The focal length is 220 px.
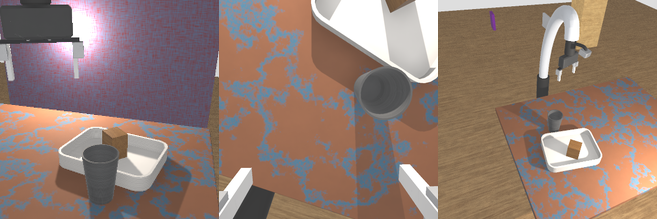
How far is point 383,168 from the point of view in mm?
463

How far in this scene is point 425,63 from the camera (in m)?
0.425

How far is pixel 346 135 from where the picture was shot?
445 millimetres

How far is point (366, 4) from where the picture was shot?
15.70 inches

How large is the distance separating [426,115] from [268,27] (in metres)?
0.358

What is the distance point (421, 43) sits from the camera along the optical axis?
0.417 m

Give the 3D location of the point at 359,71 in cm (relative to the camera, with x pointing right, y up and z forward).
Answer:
(6.0, 7.5, 42.3)

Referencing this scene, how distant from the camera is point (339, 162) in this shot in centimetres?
45.5

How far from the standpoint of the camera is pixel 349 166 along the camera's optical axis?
0.458 metres

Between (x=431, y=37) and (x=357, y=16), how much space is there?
0.488 feet

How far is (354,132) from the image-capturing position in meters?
0.445

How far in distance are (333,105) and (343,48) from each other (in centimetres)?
11.2

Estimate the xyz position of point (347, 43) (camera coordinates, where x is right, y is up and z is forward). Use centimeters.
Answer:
(3.7, 12.7, 41.2)

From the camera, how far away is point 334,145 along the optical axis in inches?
17.62

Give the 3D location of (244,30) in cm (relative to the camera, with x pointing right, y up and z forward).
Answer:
(-15.6, 14.8, 39.7)

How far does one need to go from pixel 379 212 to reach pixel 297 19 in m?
0.440
